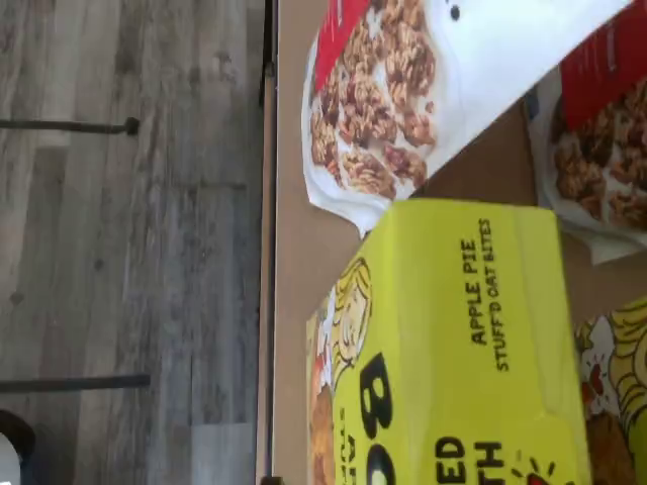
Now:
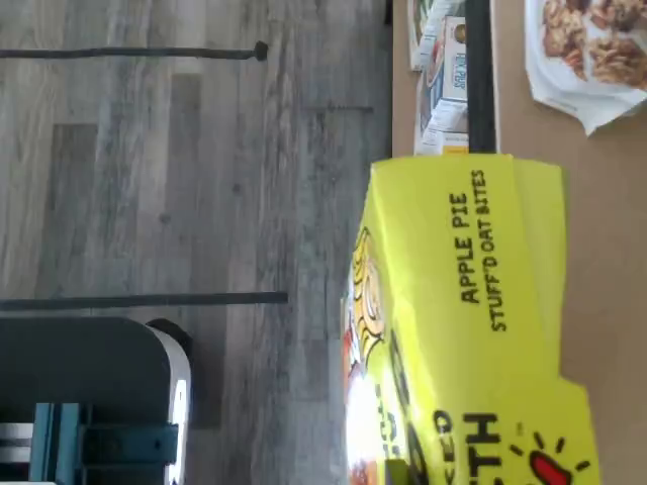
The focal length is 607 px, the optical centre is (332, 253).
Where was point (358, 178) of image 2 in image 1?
[230, 254]
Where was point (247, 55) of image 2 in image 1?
[117, 130]
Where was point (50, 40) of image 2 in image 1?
out of view
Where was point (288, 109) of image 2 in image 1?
[158, 184]
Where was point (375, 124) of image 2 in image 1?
[248, 202]
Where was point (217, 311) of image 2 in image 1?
[70, 398]
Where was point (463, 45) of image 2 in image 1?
hidden
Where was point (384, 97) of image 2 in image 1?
[257, 175]
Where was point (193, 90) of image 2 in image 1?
[57, 163]
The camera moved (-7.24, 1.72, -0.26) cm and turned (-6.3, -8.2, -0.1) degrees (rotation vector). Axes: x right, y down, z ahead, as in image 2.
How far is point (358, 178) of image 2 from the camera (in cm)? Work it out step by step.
Match in image 1: (230, 254)
Lens distortion: small
With the camera's turn undone = (230, 254) rotated by (6.3, 8.2, 0.1) degrees = (318, 187)
Shift in x = 318 − 358 = -40 px
Pixels from centre = 318 − 332 = -14 px
Depth = (focal length × move right − pixels from centre × move ahead) ÷ shift = (607 × (-7.24) − (-14) × (-0.26)) ÷ (-40) = (-4394.68 − 3.64) ÷ (-40) = -4398.32 ÷ (-40) = 110.0 cm
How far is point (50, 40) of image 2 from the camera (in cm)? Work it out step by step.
Match in image 1: out of view, so can't triangulate
Estimated depth ≈ 115.7 cm
